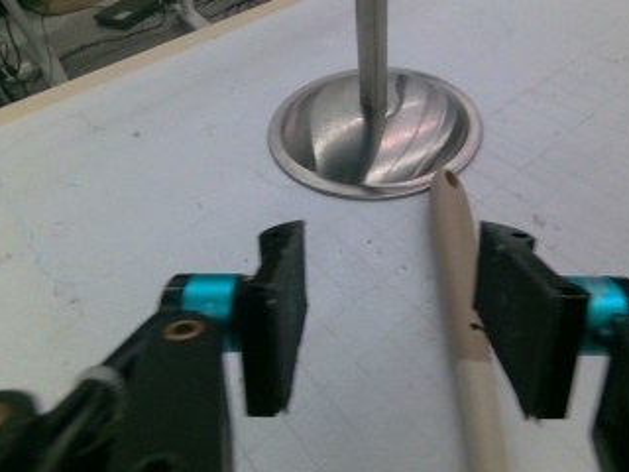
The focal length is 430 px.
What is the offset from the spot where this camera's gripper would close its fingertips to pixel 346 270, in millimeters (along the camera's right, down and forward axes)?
(-2, 11, 114)

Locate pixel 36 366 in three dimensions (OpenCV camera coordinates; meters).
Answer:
(-0.132, 0.063, 0.215)

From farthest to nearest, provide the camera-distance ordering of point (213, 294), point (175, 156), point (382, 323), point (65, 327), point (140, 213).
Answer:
point (175, 156) > point (140, 213) > point (65, 327) > point (382, 323) > point (213, 294)

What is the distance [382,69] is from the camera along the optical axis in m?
0.266

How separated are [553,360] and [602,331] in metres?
0.011

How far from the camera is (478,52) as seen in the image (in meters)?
0.348

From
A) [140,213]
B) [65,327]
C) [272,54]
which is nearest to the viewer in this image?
[65,327]

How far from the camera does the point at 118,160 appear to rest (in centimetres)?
31.1

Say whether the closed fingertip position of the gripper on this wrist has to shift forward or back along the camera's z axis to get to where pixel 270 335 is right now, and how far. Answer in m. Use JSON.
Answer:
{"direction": "back", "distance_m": 0.035}

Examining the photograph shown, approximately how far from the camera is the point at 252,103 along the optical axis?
1.106 ft

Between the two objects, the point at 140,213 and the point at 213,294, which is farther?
the point at 140,213

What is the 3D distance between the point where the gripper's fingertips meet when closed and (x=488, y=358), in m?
0.093

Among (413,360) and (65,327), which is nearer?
(413,360)

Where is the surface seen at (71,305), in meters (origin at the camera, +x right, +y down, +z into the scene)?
(-0.127, 0.037, 0.235)

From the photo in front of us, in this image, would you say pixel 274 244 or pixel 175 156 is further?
pixel 175 156

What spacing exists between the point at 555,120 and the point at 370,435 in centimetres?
24.2

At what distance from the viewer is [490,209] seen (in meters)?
0.239

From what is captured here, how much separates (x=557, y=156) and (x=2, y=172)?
37.9 centimetres

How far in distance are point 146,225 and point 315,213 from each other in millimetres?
103

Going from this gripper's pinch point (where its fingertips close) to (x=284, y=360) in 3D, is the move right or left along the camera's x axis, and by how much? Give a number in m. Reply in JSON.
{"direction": "left", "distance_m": 0.025}

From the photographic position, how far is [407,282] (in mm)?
216

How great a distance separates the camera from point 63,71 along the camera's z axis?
1662 mm

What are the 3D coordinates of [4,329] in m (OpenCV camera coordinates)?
(-0.158, 0.048, 0.231)

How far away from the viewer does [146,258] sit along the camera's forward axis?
0.818 feet

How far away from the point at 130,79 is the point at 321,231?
0.823 ft

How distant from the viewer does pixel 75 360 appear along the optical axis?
0.214 metres

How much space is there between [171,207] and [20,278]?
0.293 feet
